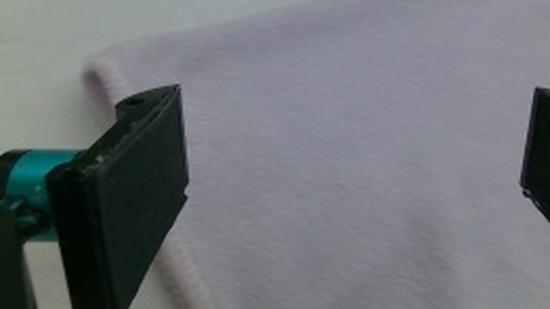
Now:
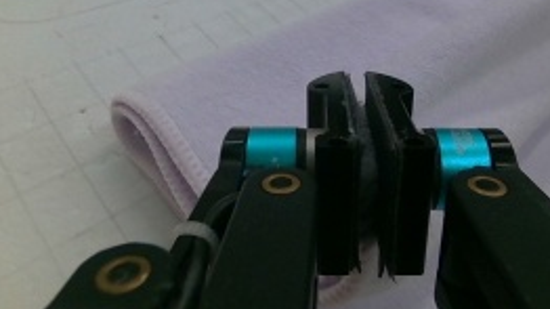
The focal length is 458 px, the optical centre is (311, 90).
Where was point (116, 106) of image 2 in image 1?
moved
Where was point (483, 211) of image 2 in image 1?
on the gripper
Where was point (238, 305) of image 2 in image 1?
on the gripper
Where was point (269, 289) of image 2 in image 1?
on the gripper
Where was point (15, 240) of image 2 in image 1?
out of view
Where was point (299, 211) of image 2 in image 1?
on the gripper
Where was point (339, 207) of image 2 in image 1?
on the gripper
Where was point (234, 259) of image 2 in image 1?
on the gripper
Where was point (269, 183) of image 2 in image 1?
on the gripper
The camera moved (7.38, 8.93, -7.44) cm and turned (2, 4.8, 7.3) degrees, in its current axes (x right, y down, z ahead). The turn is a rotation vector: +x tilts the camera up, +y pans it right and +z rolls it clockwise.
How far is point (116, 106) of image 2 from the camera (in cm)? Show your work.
Same point in image 1: it moved, so can't triangulate
Depth by eye ≈ 15.1 cm
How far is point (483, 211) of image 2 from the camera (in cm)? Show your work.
Same point in image 1: it moves with the camera, so can't triangulate
Depth by eye ≈ 6.5 cm
